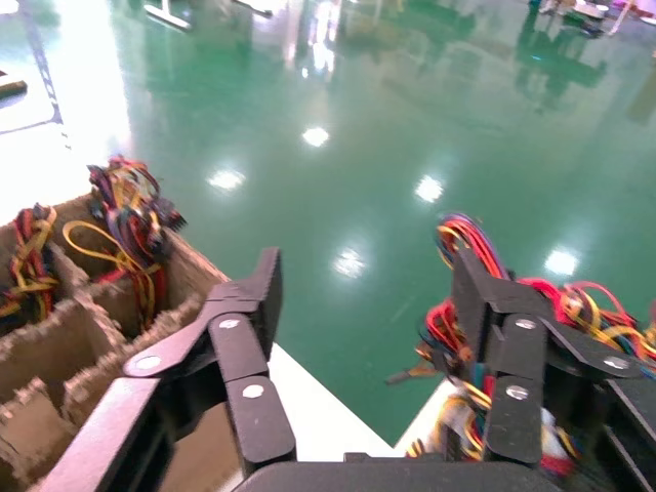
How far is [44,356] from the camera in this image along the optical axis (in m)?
0.406

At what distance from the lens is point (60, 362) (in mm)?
420

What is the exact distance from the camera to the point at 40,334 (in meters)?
0.396

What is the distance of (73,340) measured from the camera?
1.377ft

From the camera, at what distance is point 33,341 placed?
1.291 feet
